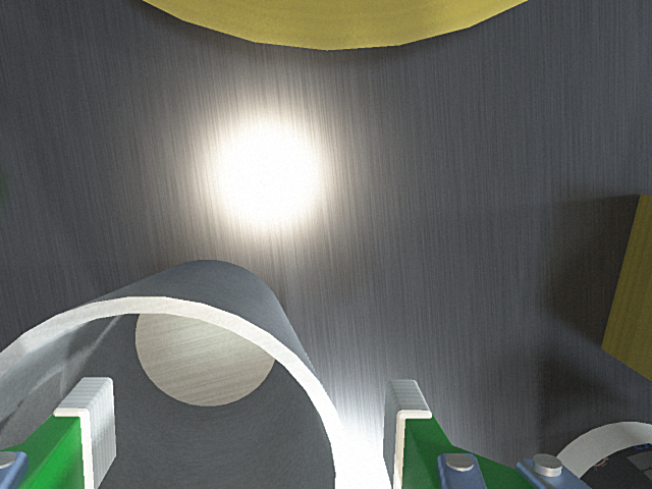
Work out how far the cup located at x=173, y=386 is from the camera's viewpoint. I need it in cm.
Answer:
About 19.1 centimetres.
The spot at pixel x=32, y=138 — depth (cm)?
Answer:
About 17.7 centimetres.
Tell me the distance from the viewpoint to the spot at pixel x=402, y=240. I need it in cm.
Answer:
About 19.2 centimetres.
The spot at pixel x=288, y=77 is how far from the camera (cm)?
Answer:
About 18.0 centimetres.
Range to the spot at pixel x=156, y=47 (cm)?
Answer:
About 17.5 centimetres.
Find the depth of the spot at pixel x=180, y=114. I need it in cm.
Answer:
About 17.9 centimetres.
